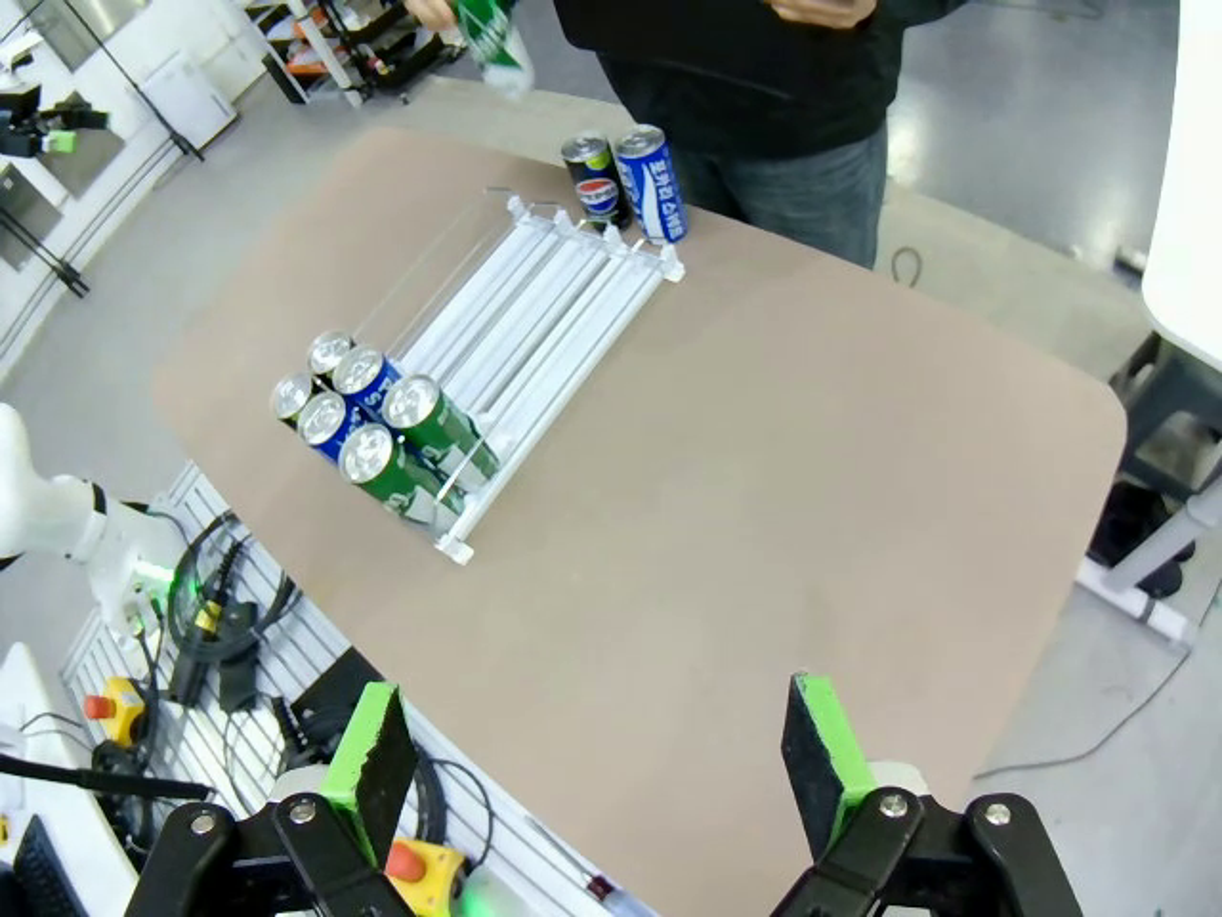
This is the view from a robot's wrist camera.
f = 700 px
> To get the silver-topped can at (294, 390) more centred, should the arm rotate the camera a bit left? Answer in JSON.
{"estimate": "yes"}
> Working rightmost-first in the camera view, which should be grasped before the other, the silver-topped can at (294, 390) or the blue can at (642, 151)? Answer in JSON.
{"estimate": "the blue can"}
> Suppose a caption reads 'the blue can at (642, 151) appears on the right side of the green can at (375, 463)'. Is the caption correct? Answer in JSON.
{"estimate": "yes"}
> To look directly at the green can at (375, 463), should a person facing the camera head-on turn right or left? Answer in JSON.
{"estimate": "right"}
